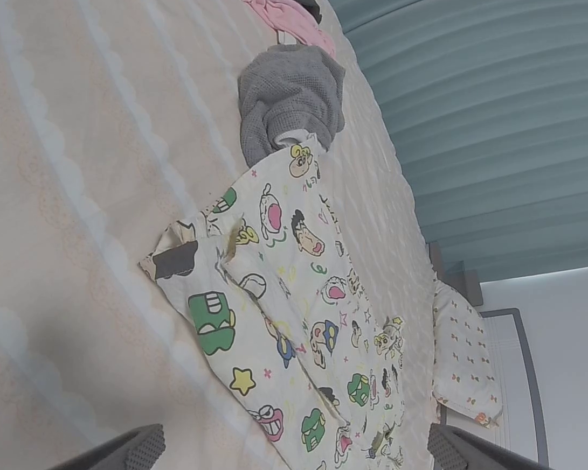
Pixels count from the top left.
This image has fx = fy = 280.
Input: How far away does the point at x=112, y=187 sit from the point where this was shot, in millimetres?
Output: Roughly 173 millimetres.
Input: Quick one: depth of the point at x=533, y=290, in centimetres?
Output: Approximately 137.6 centimetres.
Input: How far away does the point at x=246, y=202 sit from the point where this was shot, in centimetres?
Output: The camera is 27.6 centimetres from the point at x=246, y=202.
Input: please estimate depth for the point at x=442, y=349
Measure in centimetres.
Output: Somewhere near 97.6 centimetres.
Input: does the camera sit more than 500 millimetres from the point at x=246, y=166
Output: no
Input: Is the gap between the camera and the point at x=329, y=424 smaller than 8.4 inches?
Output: no
